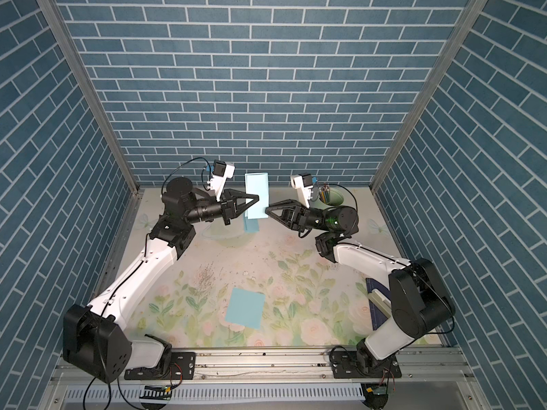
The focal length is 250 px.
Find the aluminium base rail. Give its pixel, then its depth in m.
(454, 365), 0.764 m
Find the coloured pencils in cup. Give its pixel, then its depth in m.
(323, 191), 0.981 m
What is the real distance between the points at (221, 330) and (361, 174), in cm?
94.8
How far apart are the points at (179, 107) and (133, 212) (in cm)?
52.4
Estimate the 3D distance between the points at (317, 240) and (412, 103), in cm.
70.4
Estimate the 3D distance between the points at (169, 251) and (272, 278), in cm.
51.3
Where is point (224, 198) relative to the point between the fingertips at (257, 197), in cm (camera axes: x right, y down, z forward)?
-8.1, 0.3, -5.8
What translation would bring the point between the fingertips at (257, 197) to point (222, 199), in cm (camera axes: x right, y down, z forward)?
-8.5, 0.5, -6.3
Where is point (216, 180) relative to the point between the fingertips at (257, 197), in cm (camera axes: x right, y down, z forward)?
-10.0, -3.8, -5.4
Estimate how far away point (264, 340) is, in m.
0.801
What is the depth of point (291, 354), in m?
0.784
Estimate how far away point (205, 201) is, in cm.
60.3
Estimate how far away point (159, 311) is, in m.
0.858
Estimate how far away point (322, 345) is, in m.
0.802
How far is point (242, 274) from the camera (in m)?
0.942
